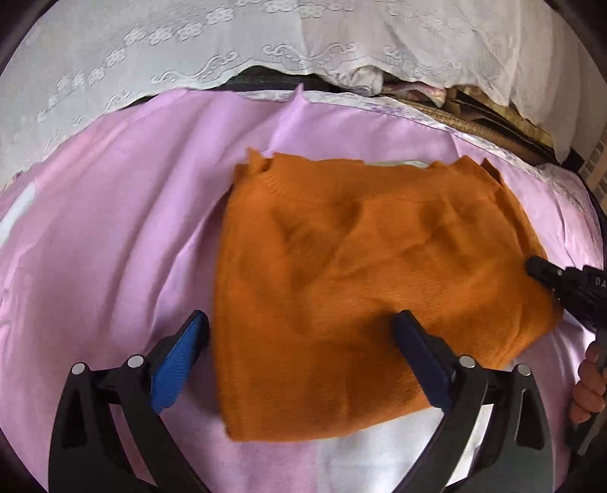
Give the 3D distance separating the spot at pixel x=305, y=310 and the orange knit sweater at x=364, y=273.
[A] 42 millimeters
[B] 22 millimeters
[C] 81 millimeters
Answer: [A] 42 millimeters
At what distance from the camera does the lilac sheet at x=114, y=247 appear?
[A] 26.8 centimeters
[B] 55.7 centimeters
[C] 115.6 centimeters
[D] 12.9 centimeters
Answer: [D] 12.9 centimeters
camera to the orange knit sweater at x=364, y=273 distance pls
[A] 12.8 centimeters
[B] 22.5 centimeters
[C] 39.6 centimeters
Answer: [A] 12.8 centimeters
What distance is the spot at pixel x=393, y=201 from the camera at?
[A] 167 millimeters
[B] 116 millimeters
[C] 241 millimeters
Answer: [A] 167 millimeters
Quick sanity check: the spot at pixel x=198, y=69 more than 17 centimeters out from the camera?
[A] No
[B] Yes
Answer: [B] Yes
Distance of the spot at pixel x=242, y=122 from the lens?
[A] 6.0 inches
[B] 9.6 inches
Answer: [B] 9.6 inches
